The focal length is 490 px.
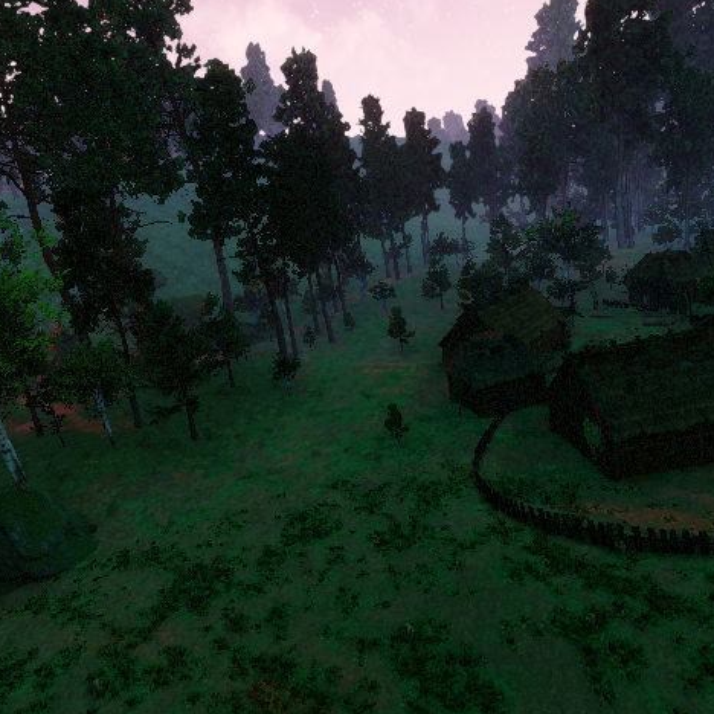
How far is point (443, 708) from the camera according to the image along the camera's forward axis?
2042 cm

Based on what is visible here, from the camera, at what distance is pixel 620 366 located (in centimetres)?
3645

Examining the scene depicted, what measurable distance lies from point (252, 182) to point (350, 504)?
34.1 metres

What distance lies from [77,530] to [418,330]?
52.0 meters

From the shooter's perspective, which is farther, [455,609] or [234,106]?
[234,106]

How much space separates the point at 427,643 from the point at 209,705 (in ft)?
32.4

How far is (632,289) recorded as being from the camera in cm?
6644

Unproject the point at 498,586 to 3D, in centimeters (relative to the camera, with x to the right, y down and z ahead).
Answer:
(645, 1071, 2452)

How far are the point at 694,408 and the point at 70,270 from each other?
164 ft

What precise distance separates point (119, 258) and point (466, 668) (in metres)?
59.4

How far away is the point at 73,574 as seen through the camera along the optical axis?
104 feet

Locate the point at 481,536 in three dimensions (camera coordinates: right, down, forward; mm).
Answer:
(6600, 9710, 28252)

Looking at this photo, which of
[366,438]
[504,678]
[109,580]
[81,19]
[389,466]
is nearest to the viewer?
[504,678]

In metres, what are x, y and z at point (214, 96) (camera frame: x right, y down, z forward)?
(-17.00, -30.86, 54.57)

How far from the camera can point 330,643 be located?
78.6ft

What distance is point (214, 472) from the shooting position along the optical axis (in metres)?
42.7

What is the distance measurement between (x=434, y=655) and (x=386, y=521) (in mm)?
10567

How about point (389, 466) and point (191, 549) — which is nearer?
point (191, 549)

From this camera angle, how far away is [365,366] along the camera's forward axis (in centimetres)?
6195

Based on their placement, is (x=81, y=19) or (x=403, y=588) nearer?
(x=403, y=588)

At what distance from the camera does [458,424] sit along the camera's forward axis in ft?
144

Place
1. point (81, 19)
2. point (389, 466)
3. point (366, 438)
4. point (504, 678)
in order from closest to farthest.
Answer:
1. point (504, 678)
2. point (389, 466)
3. point (366, 438)
4. point (81, 19)

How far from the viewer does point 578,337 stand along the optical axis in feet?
201
